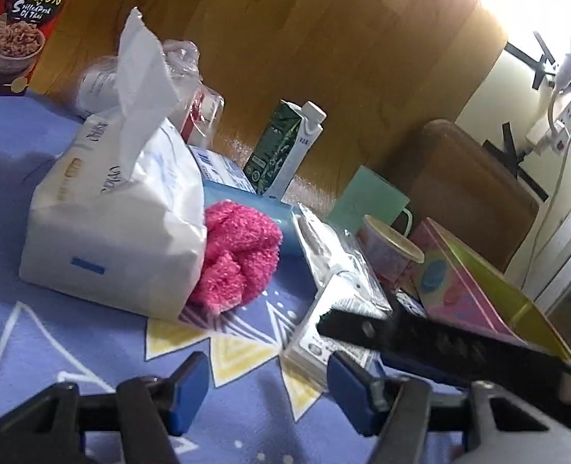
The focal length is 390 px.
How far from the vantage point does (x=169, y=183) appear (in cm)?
18.6

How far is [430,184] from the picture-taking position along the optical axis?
57.0cm

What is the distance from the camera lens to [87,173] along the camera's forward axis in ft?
0.552

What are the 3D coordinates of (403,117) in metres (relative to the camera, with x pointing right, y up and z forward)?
(0.175, 0.173, 0.544)

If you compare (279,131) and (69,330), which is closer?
(69,330)

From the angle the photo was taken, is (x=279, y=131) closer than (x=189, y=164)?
No

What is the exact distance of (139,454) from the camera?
61 mm

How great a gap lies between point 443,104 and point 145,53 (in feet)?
1.671

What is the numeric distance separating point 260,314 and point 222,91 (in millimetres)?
345

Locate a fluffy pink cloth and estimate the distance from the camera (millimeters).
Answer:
[236,254], 217 millimeters

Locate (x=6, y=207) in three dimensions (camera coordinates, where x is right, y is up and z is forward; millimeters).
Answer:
(-165, 19, 186)

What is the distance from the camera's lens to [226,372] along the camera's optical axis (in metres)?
0.187

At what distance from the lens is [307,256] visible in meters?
0.303

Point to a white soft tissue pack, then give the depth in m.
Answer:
[120,205], 0.153 m

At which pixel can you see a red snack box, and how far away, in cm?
(16, 13), 26.0 cm

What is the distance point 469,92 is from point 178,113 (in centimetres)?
44.1

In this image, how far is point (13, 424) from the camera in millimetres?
63

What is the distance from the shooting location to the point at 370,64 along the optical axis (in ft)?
1.630

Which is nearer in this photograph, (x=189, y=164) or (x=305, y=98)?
(x=189, y=164)

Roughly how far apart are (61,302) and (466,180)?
59.4 centimetres
